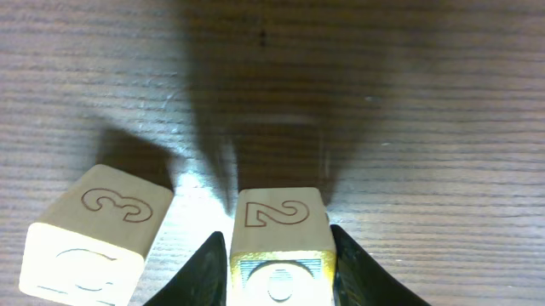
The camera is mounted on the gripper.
tool-frame planar end effector move to the wooden cube near (91, 235): Left 5 cm, up 2 cm
